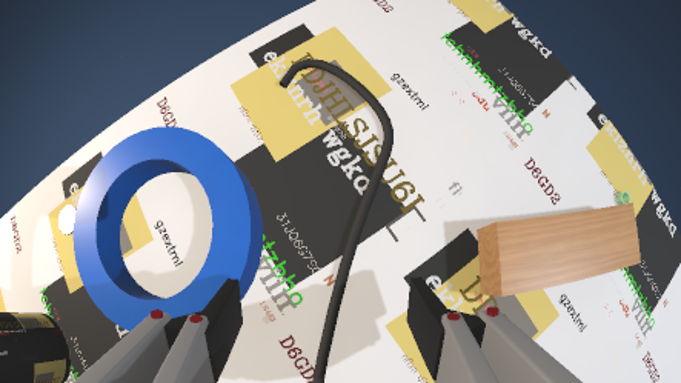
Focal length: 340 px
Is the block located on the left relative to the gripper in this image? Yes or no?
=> no
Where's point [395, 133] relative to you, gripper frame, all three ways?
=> To bring the fingertips to point [395, 133], the gripper must move 0.041 m to the right, 0.074 m up and 0.057 m forward.
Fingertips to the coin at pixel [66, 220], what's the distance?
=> Straight-line range from the fingertips to the coin at pixel [66, 220]: 0.185 m.
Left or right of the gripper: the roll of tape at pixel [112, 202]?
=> With the gripper as reference, the roll of tape sits to the left.
